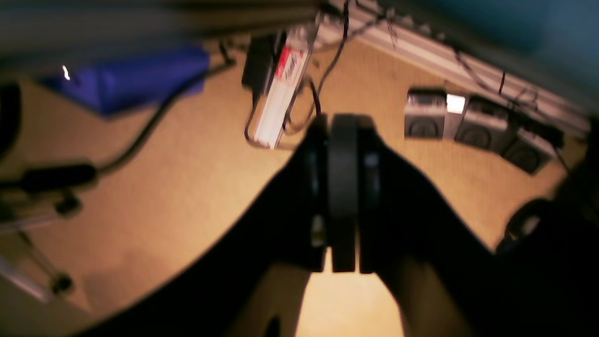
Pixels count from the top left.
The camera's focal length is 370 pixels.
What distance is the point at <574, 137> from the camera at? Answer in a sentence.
It's roughly 70.3cm from the lens.
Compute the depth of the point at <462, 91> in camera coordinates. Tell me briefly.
Roughly 73.7cm.
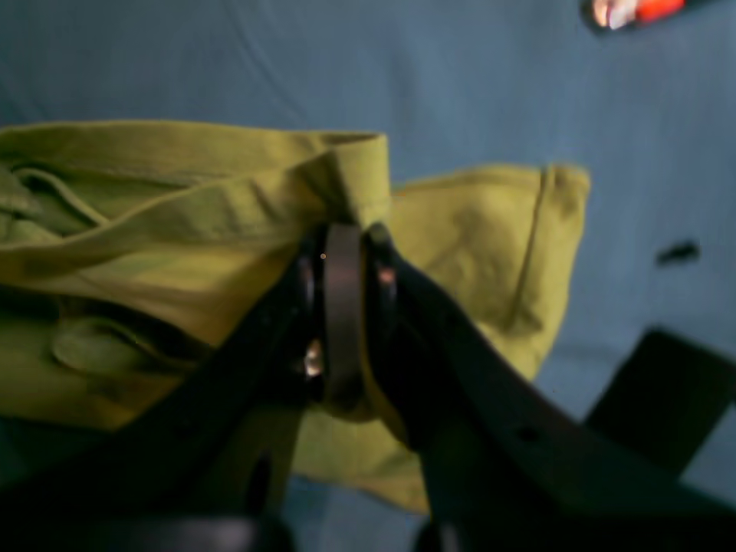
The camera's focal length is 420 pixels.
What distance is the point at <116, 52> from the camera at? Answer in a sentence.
It's roughly 24.7cm from the lens.
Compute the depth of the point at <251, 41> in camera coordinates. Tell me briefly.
Roughly 23.8cm.
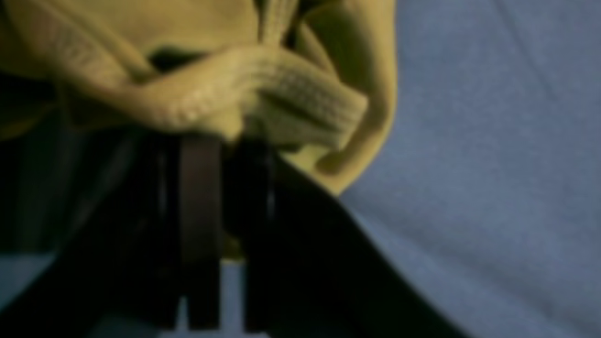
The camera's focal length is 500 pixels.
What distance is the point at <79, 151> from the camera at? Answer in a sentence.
It's roughly 17.9cm from the lens.
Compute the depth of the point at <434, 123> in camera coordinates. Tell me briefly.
Roughly 22.4cm.
